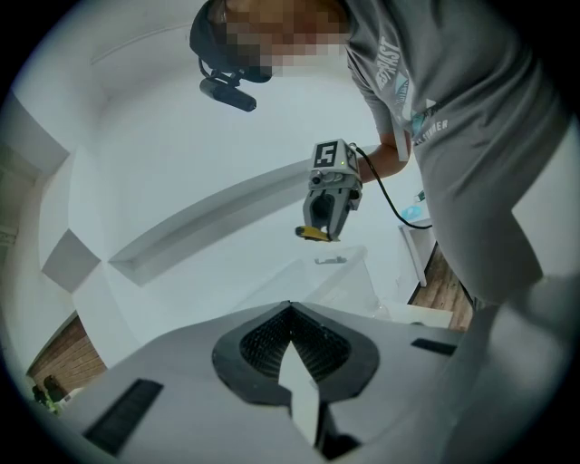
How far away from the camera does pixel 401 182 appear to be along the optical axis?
1.141m

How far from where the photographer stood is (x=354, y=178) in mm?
224

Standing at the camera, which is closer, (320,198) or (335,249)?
(320,198)

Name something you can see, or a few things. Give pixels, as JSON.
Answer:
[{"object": "knife", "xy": [312, 232]}]

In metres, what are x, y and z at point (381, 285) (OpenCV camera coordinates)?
(0.660, 0.384, 0.850)

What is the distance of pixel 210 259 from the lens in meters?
0.600

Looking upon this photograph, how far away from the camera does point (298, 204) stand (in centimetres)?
76.8

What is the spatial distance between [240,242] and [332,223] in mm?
532

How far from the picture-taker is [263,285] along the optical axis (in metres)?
0.656

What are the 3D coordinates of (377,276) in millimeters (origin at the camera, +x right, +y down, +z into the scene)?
(612, 310, 851)

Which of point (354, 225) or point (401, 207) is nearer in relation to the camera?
point (354, 225)

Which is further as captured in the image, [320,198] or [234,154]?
[234,154]

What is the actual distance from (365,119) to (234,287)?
1.641 meters

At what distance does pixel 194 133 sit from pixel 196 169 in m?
0.199

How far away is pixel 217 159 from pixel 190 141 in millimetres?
173

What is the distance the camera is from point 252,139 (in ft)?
1.821

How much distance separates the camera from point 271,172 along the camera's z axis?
595 millimetres

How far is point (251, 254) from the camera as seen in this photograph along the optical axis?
0.661m
